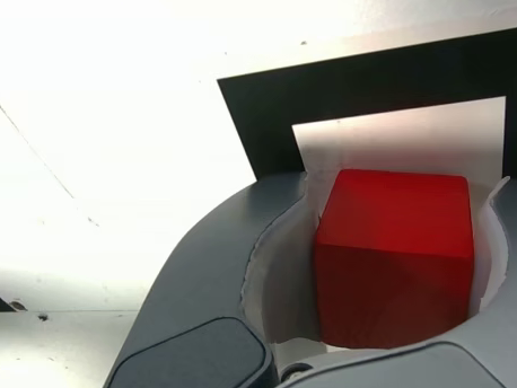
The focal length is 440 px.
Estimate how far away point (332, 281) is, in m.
0.115
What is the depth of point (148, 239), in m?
0.183
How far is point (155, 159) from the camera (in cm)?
15.3
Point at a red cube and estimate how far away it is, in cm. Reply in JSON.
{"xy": [393, 238], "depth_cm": 11.0}
